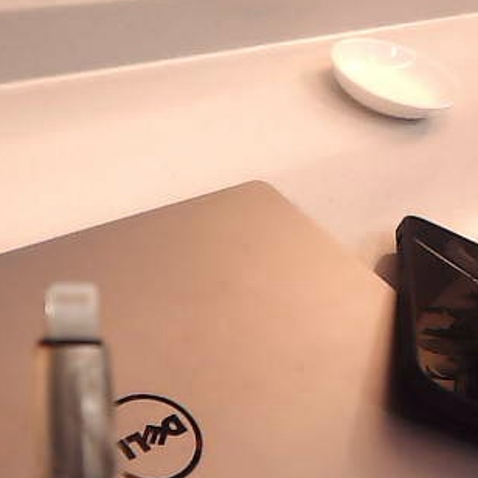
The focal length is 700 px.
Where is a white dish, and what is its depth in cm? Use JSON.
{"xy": [391, 76], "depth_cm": 56.6}
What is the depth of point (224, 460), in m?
0.26
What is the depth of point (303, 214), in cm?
38.3
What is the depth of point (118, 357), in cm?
28.7
